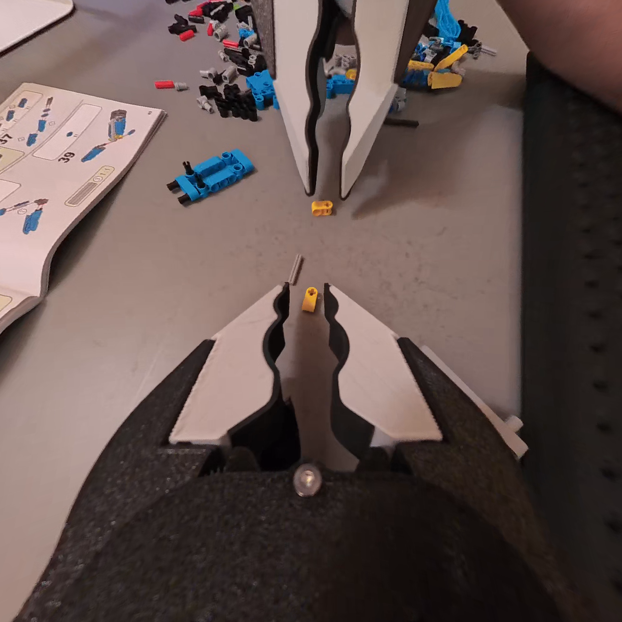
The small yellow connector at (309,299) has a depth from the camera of 6.6in.
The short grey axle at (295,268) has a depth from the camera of 7.0in.
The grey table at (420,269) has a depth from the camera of 7.5in.
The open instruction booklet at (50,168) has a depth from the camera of 7.6in.
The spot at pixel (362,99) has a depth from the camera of 5.6in.
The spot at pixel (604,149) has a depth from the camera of 8.6in.
